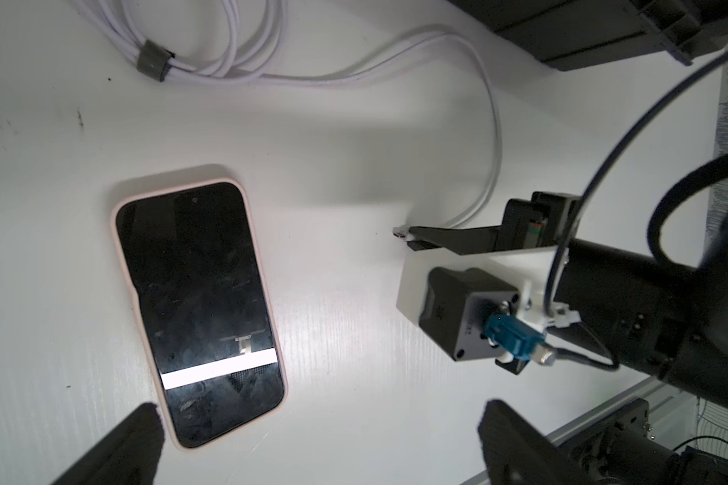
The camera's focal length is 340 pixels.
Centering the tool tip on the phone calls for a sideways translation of 7.3 cm to the left.
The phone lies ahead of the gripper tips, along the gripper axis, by 9.8 cm.
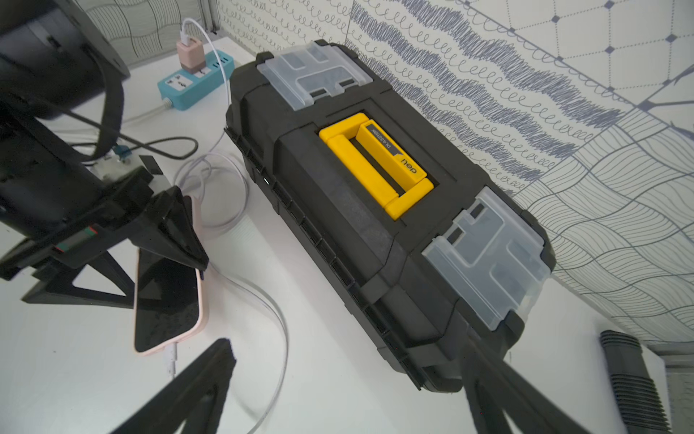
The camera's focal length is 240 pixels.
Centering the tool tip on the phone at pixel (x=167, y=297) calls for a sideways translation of 18.0 cm to the left.
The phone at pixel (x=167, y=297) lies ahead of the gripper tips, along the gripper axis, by 12.1 cm.
